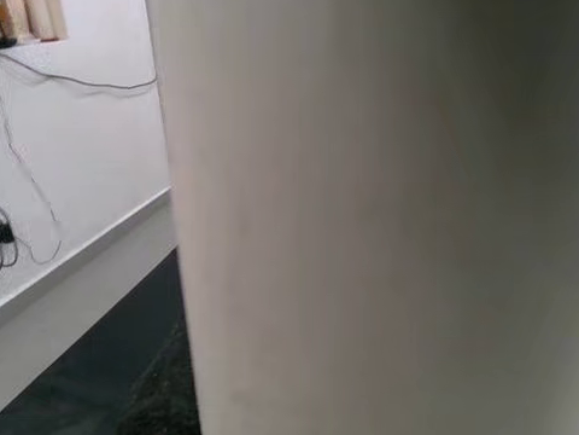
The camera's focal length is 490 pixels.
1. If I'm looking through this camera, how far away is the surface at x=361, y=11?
42 millimeters
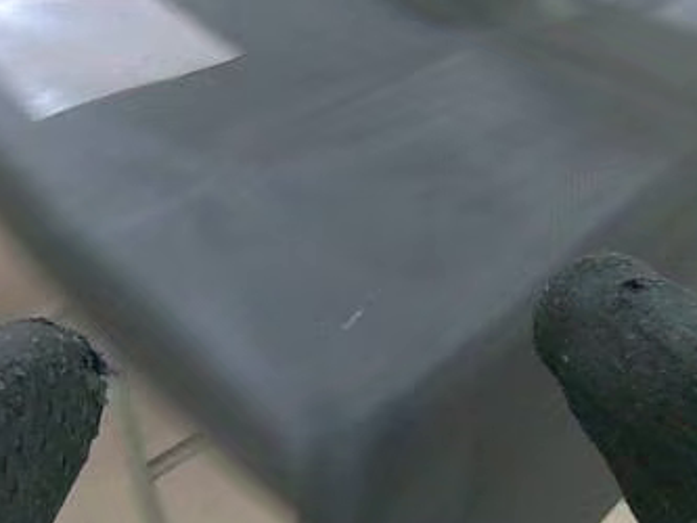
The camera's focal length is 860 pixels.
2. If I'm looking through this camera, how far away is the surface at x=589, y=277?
96 millimeters
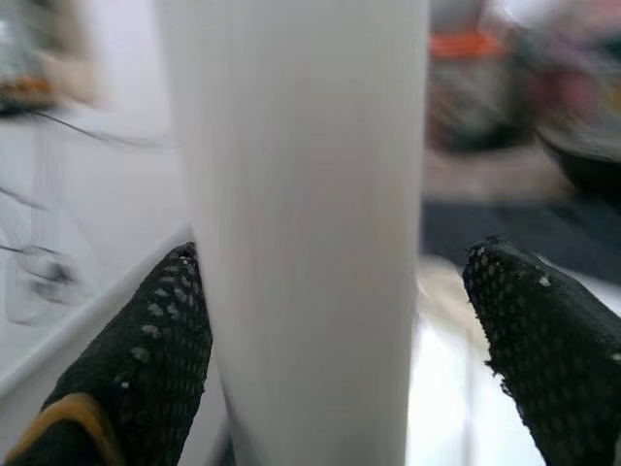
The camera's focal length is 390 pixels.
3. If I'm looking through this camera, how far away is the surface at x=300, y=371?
67 millimeters
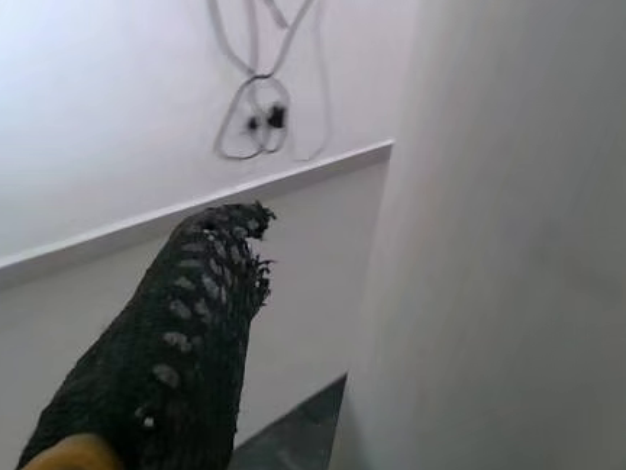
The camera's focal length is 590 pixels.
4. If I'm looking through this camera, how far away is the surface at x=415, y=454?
66 millimeters
